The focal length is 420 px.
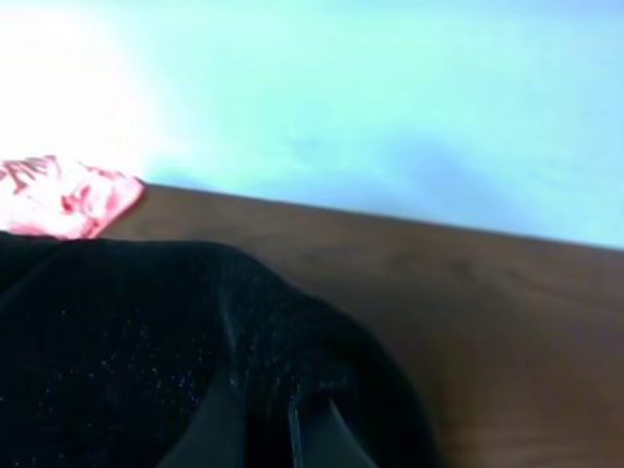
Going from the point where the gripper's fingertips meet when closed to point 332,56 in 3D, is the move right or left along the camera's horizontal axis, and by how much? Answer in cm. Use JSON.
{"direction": "right", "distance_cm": 3.3}

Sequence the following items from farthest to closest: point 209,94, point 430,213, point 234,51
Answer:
point 430,213 > point 209,94 > point 234,51

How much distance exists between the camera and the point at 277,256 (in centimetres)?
68.8

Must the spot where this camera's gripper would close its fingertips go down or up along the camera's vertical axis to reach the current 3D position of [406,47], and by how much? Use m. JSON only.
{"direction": "up", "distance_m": 0.251}

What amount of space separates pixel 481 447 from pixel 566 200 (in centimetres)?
35.4

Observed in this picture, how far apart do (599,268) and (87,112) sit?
0.844 meters

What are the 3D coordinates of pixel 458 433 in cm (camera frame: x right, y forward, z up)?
(17.4, 52.3, -24.0)

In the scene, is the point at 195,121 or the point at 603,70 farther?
the point at 195,121

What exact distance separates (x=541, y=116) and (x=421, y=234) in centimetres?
24.6

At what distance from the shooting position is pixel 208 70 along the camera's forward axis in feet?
1.882

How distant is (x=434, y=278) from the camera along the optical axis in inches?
25.76

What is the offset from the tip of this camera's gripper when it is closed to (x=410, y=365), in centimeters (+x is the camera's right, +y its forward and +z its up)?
(13.8, 48.0, -14.1)

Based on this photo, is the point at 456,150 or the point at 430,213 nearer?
the point at 456,150

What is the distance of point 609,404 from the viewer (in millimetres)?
541

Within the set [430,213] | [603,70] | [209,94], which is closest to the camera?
[603,70]

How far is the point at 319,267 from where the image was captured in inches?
26.51

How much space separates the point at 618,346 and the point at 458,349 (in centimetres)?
20.1

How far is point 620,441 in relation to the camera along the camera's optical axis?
20.35 inches

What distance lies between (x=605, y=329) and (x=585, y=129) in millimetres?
269

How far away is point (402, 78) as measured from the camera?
0.530 meters

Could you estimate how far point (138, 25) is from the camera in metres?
0.542

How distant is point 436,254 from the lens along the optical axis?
68.2 centimetres

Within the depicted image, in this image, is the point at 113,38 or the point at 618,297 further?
the point at 618,297

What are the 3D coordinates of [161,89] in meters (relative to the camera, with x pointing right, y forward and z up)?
(-0.227, 0.615, 0.219)

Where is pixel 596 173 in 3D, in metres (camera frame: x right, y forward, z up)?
(0.365, 0.577, 0.078)

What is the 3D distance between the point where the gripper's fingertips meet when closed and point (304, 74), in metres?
0.517

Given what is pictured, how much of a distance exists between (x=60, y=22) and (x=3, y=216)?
35.8cm
